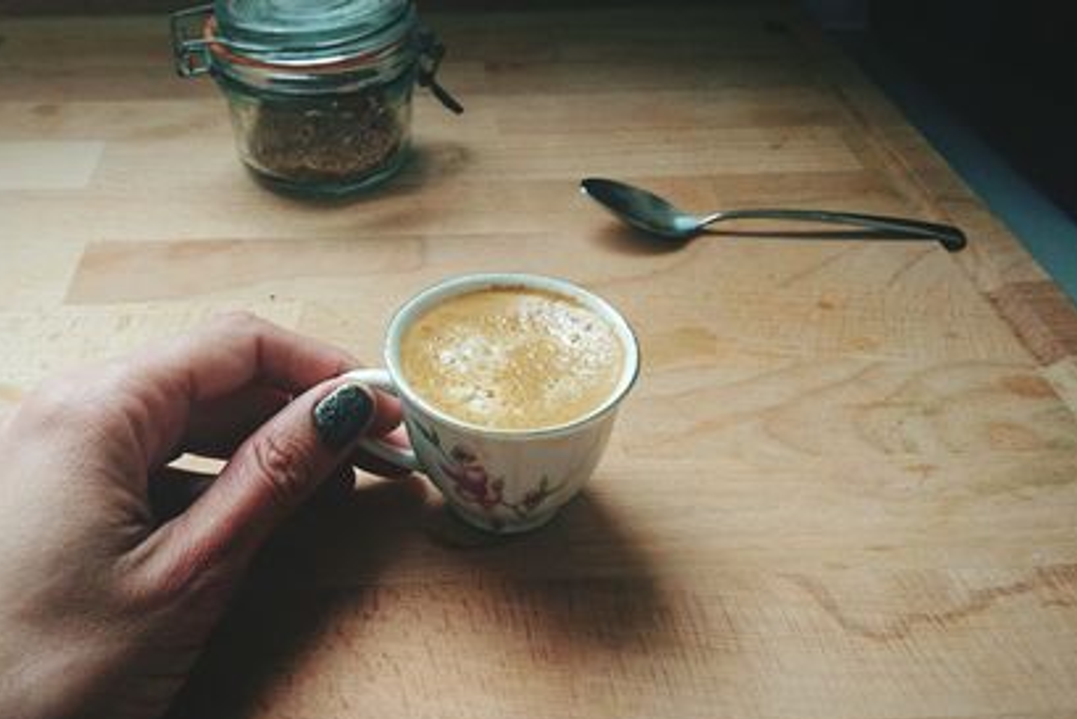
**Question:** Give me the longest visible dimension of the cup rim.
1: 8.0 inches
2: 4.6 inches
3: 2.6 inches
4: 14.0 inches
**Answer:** 3

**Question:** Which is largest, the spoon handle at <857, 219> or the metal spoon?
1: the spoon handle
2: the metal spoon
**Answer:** 2

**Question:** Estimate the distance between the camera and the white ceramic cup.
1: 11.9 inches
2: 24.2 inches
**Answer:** 1

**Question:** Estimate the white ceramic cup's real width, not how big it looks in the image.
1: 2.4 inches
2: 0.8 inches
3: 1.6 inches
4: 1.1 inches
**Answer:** 1

